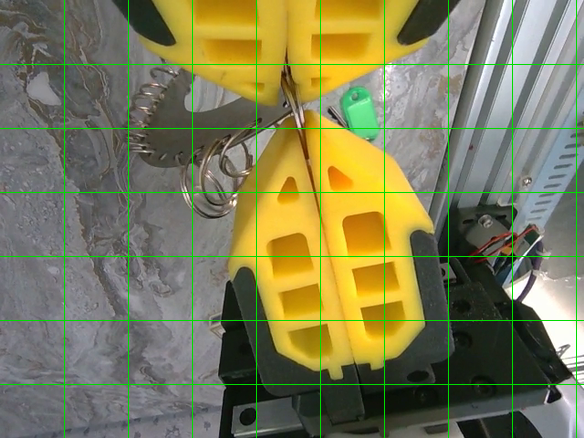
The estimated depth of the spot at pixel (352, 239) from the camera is 9 centimeters.
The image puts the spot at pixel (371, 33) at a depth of 6 centimeters.
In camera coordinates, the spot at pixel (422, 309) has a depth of 9 centimeters.
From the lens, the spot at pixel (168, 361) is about 47 centimeters away.
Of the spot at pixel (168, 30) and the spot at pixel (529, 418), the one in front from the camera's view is the spot at pixel (168, 30).
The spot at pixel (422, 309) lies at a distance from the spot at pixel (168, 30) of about 8 centimeters.
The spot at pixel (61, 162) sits 26 centimeters from the camera.
